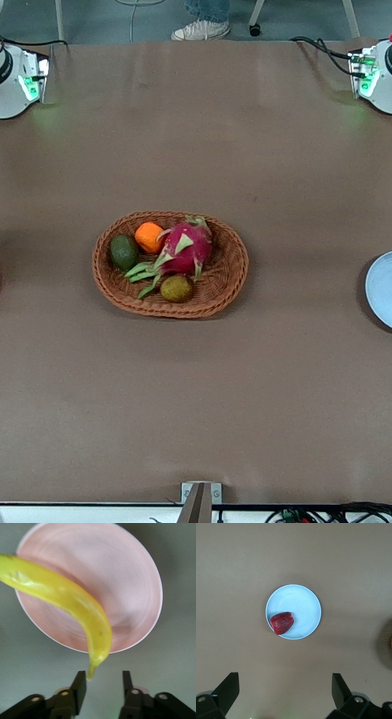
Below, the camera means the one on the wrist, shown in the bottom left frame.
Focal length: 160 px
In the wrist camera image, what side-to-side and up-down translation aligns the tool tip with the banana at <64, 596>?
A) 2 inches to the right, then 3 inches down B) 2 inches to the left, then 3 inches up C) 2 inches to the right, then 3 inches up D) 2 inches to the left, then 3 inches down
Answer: B
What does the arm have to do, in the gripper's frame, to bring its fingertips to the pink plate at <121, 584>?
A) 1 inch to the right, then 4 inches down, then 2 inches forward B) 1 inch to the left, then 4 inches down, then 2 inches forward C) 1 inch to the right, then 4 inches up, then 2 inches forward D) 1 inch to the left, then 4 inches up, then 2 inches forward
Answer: C
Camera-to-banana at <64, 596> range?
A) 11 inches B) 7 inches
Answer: B
